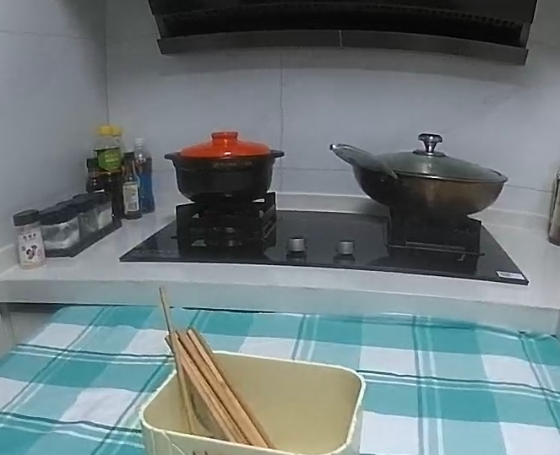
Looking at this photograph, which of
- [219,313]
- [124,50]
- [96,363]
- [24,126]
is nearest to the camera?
[96,363]

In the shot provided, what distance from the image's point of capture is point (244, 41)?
1229mm

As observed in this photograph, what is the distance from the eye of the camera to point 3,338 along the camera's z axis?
0.916 m

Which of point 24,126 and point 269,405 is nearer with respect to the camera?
point 269,405

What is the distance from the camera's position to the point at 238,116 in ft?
4.402

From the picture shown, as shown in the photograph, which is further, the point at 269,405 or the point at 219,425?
the point at 269,405

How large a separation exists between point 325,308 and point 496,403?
1.032 feet

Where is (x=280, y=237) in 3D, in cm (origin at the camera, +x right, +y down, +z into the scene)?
(0.0, 2.1, 106.1)

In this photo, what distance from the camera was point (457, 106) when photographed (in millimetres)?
1239

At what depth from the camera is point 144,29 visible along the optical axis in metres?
1.321

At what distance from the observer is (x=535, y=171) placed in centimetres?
123.3

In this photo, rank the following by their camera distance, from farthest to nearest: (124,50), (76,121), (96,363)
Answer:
(124,50) > (76,121) > (96,363)

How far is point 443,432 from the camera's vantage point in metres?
0.514

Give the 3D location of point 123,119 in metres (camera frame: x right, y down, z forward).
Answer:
(-0.423, -0.319, 1.387)

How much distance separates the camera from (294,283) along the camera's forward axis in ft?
2.679

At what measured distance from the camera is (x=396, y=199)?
968mm

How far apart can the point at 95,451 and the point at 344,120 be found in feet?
3.348

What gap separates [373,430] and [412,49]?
0.955 meters

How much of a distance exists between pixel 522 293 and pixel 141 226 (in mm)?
855

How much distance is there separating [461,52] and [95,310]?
0.996m

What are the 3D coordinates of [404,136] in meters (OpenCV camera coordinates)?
(0.307, -0.242, 1.283)

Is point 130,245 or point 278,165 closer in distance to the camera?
point 130,245

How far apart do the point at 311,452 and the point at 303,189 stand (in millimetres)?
961
